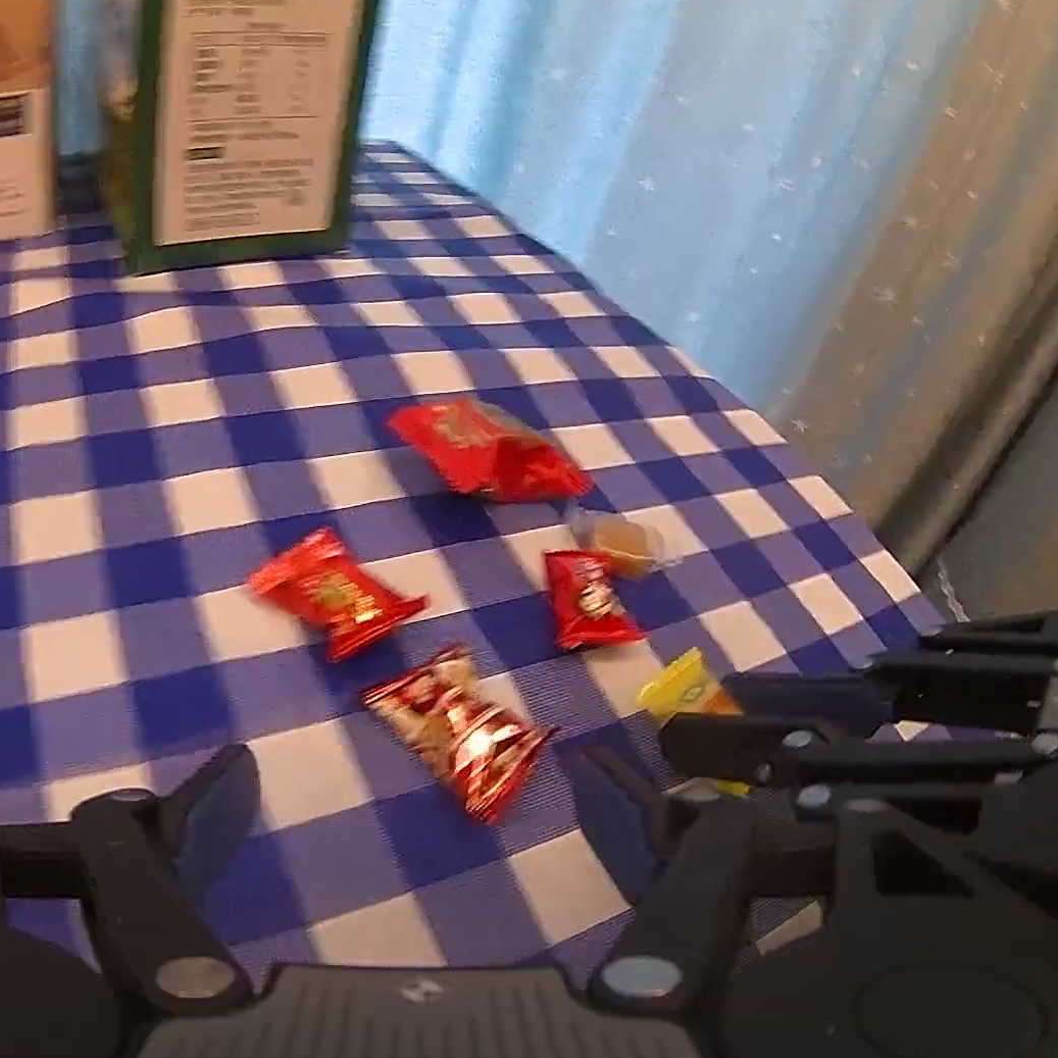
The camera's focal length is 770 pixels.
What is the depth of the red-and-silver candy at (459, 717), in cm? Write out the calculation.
Actual span: about 4.5 cm
Edges: (415, 669), (521, 784)
Apparent span = sqrt((521 - 415)^2 + (784 - 669)^2) = 156 px
Depth = focal length * actual span / apparent span = 770 * 4.5 / 156 = 22.2 cm
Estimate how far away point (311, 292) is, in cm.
36.8
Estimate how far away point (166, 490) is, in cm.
25.9
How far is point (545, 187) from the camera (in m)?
0.711
